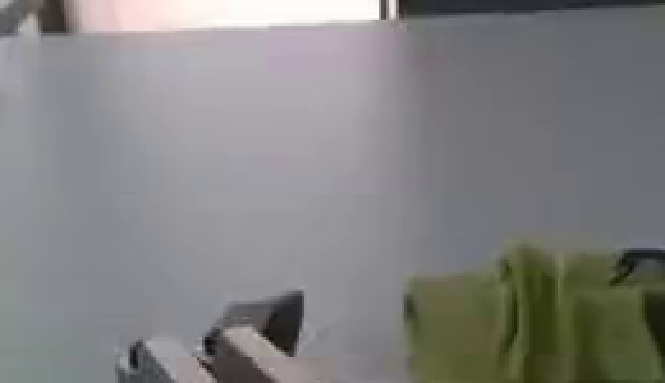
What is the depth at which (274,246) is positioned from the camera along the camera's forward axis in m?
0.339

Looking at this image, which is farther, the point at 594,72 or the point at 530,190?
the point at 594,72

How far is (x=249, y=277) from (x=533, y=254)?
0.104m

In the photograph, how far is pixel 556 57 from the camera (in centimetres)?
52.4

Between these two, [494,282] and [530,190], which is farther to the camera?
[530,190]

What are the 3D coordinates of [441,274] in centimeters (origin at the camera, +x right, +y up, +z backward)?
(4.0, -3.0, -30.8)

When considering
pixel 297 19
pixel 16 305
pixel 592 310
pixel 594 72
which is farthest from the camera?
pixel 297 19

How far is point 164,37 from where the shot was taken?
0.620 meters

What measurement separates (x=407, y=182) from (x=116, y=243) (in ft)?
0.411

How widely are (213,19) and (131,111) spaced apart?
4.436 feet

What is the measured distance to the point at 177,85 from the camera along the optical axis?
52.0cm

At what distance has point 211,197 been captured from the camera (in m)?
0.382

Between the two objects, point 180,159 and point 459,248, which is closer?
point 459,248

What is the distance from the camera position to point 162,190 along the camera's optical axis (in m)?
0.391

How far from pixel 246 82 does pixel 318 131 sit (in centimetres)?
9.3

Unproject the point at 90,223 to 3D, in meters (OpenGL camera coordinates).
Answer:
(-0.100, -0.012, -0.369)

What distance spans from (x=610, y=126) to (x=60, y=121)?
0.973ft

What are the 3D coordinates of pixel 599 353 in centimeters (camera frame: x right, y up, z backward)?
(8.3, -5.0, -26.0)

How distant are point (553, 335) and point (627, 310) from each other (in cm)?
2.7

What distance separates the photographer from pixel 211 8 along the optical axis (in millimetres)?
1783

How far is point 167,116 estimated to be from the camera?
477mm

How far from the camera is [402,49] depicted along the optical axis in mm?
556

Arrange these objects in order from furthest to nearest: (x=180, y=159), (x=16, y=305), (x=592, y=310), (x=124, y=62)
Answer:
(x=124, y=62)
(x=180, y=159)
(x=16, y=305)
(x=592, y=310)
